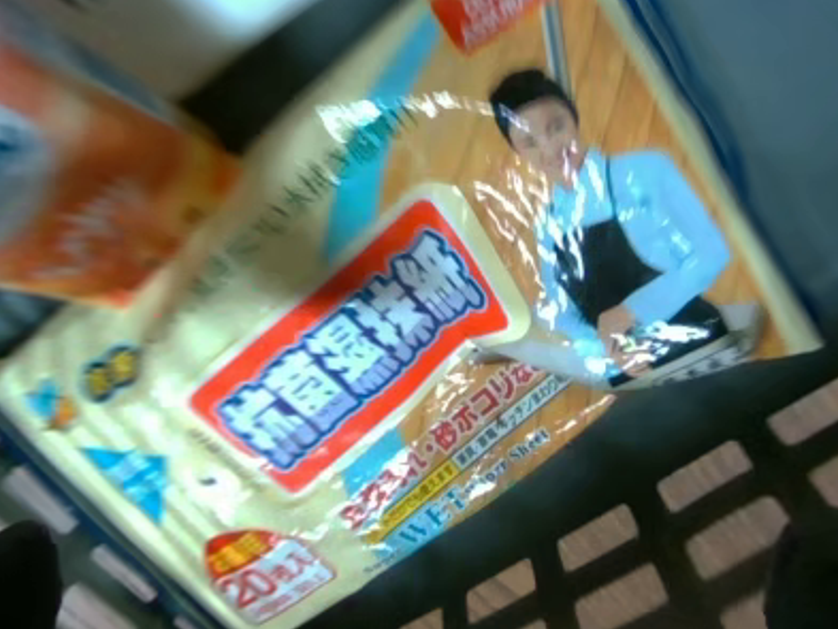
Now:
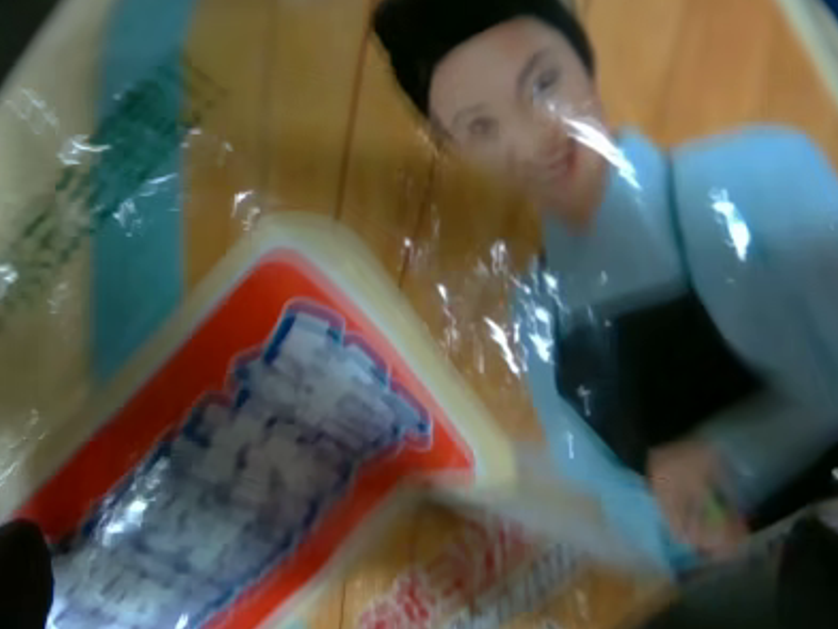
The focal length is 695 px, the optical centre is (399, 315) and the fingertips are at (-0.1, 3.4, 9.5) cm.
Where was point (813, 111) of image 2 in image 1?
[670, 145]
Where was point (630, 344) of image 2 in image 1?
[588, 245]
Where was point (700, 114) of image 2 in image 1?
[621, 143]
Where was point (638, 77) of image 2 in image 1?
[595, 127]
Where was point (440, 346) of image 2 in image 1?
[497, 256]
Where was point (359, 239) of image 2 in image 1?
[464, 198]
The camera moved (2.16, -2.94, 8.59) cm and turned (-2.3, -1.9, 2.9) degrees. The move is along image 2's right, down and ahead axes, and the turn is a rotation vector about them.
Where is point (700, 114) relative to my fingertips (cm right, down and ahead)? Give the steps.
Match in image 1: (621, 143)
Lens distortion: small
Corrected for the turn = (621, 143) rotated by (2.3, 1.9, -2.9) degrees = (639, 99)
Shift in x = 639 - 700 = -61 px
Pixels from centre = 639 - 399 = 240 px
Depth = (focal length * move right - pixels from centre * move ahead) / shift = (695 * 2.16 - 240 * 8.59) / (-61) = (1501.2 - 2061.6) / (-61) = -560.4 / (-61) = 9.2 cm
Right of the camera = (x - centre x) * depth / focal length = (700 - 399) * 9.2 / 695 = 4.0 cm
Down from the camera = (y - centre y) * depth / focal length = (114 - 315) * 9.2 / 695 = -2.7 cm
From the fingertips = (right, down, depth) - fingertips = (4.0, -2.7, 9.2) - (-0.1, 3.4, 9.5) = (4.1, -6.1, -0.3) cm
Would the fingertips close on that exact spot? no
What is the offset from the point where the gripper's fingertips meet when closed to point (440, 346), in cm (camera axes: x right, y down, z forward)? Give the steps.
Match in image 1: (497, 256)
Lens distortion: small
Corrected for the turn = (497, 256) rotated by (2.3, 1.9, -2.9) degrees = (517, 222)
Shift in y = 222 - 346 = -124 px
Pixels from centre = 222 - 315 = -93 px
Depth = (focal length * move down - pixels from centre * move ahead) / shift = (695 * (-2.94) - (-93) * 8.59) / (-124) = (-2043.3 - (-798.87)) / (-124) = -1244.43 / (-124) = 10.0 cm
Right of the camera = (x - centre x) * depth / focal length = (440 - 399) * 10.0 / 695 = 0.6 cm
Down from the camera = (y - centre y) * depth / focal length = (346 - 315) * 10.0 / 695 = 0.4 cm
From the fingertips = (right, down, depth) - fingertips = (0.6, 0.4, 10.0) - (-0.1, 3.4, 9.5) = (0.7, -3.0, 0.5) cm
Would the fingertips close on that exact spot? no
